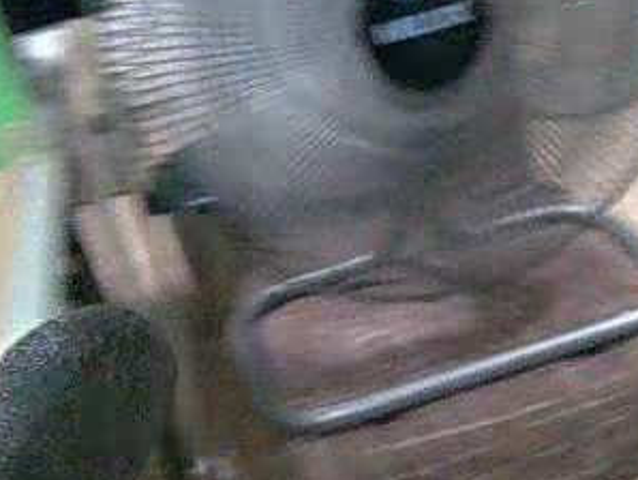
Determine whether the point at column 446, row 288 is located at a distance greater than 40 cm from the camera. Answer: yes
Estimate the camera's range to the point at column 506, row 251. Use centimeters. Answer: The camera is 82.7 cm from the point at column 506, row 251.
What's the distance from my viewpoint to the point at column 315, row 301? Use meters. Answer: Roughly 0.841 m from the viewpoint.
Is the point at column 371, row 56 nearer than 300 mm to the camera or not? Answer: no
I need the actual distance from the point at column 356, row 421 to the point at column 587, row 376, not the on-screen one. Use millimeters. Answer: About 193 mm, straight-line.
